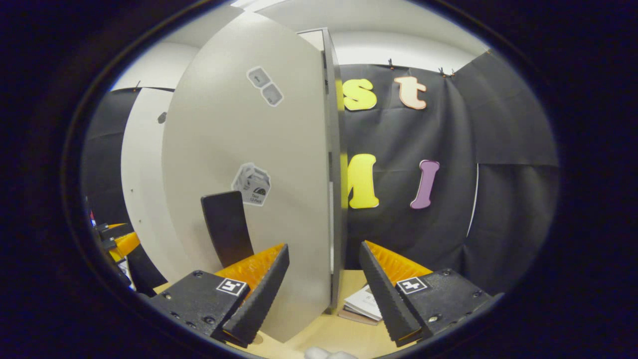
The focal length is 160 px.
I need the actual distance from point <227, 272> to point <425, 148>, not the on-screen one.
(a) 18.0 in (b) 35.9 in
Answer: b
Looking at this photo, what's the depth of point <413, 192>?
(a) 46.4 in (b) 28.9 in
Answer: b
depth of point <425, 148>
(a) 27.1 in (b) 9.0 in (c) 15.7 in
Answer: a
which of point <227, 272> and point <438, 227> does the camera see from farther away
(a) point <438, 227> (b) point <227, 272>
Answer: a
Can you estimate how far point <222, 279> is from point <413, 192>?
(a) 34.2 in (b) 23.8 in
Answer: a
Which of point <222, 279> and point <334, 299> is at the front, depth-wise?
(a) point <334, 299> (b) point <222, 279>
Answer: b
Report the depth value at point <376, 272>.
(a) 3.7 in (b) 1.8 in (c) 0.9 in (d) 7.6 in
Answer: a
